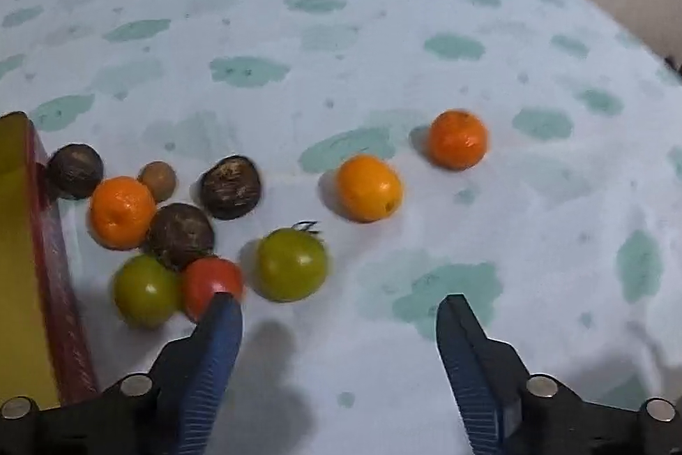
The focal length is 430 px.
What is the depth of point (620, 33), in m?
0.533
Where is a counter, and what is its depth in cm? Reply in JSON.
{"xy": [544, 220], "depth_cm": 27.1}
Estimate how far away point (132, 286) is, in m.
0.184
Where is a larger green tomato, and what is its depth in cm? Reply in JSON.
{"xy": [291, 264], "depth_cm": 20.3}
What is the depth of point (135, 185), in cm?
21.6
